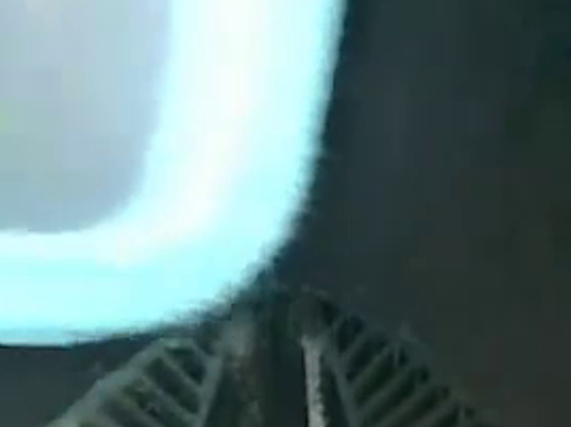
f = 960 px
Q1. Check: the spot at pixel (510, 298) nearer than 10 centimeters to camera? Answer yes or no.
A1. No.

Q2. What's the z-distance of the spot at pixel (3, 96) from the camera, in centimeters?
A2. 12.3 centimeters.

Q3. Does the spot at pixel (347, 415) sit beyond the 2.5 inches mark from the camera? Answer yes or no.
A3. Yes.

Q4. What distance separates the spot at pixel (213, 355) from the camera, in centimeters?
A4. 11.8 centimeters.

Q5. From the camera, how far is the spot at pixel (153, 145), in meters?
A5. 0.129 meters.

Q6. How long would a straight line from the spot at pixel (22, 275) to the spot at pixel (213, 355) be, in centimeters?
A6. 2.8 centimeters.

